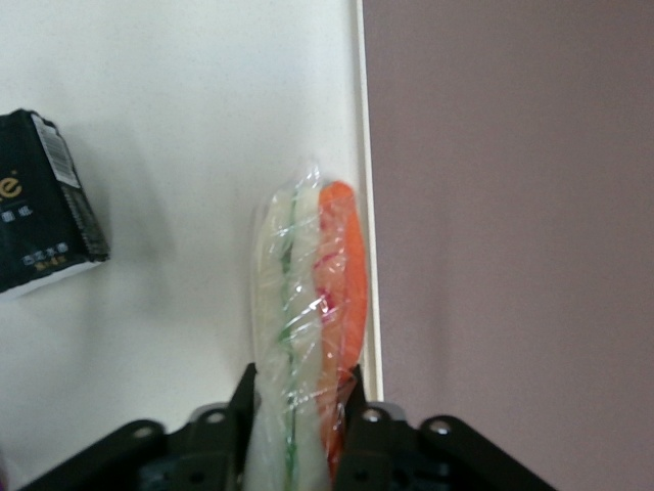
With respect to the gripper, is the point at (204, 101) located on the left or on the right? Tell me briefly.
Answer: Left!
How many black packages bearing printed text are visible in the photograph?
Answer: One package
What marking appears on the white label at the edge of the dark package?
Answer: The white label bears a barcode made up of parallel dark lines.
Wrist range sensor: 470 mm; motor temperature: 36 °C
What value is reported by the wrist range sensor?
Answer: The wrist range sensor reports a value of 470 mm.
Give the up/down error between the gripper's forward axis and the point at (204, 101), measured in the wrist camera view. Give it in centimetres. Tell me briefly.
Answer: You need 12.2cm up.
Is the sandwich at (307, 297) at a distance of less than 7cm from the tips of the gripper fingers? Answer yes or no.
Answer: yes
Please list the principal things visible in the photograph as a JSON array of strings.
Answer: ["black package", "item in clear plastic wrapping", "black gripper fingers", "white surface", "mauve surface"]
